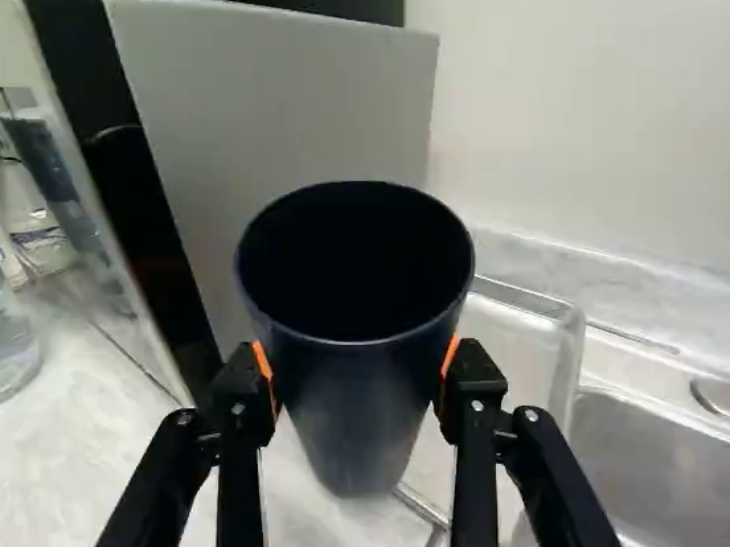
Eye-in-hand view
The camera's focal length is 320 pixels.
how much deeper in the frame is the tray at <541, 319> than pixel <679, 19>
(Unit: centimetres) A rough figure will do.
approximately 14 centimeters
Give me the depth of pixel <82, 428>. (Unit: centimetres) A rough figure will do.
approximately 29 centimeters
I'm trying to tell which is farther from the camera, pixel <232, 19> or pixel <113, 497>.
pixel <113, 497>
Please give distance of pixel <232, 19> from the tray at <541, 319>. (Unit: centimetres) A rough figure will do.
approximately 45 centimeters
Distance of pixel <536, 488> from the lens in centimetres? A rough figure will do.
approximately 11 centimeters
Pixel <492, 31> is less than 29 centimeters from camera, true? (yes/no)
no
Guess how far pixel <39, 434> is from the lens. (Unit: centimetres) A rough figure will do.
approximately 28 centimeters
Distance, pixel <679, 19> to pixel <39, 434> in centimetres? A rough figure will do.
approximately 73 centimeters
